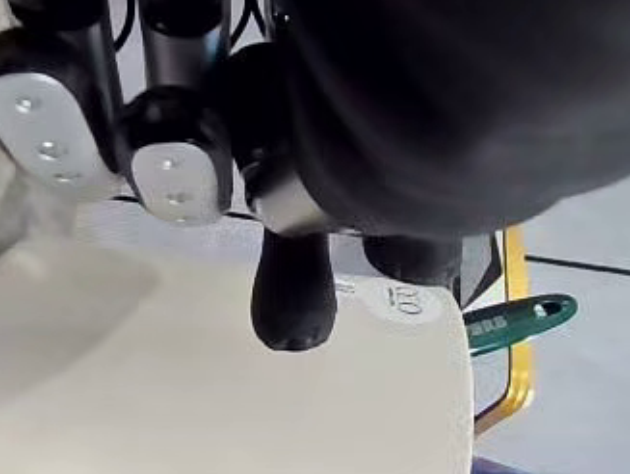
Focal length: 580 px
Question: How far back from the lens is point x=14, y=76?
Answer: Approximately 82 millimeters.

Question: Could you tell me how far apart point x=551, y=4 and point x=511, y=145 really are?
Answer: Approximately 18 millimeters.

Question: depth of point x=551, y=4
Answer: Approximately 58 millimeters.

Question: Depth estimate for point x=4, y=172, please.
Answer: Approximately 153 millimeters.

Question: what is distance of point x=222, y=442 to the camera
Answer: Approximately 130 millimeters.

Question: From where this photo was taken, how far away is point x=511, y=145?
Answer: Approximately 72 millimeters.

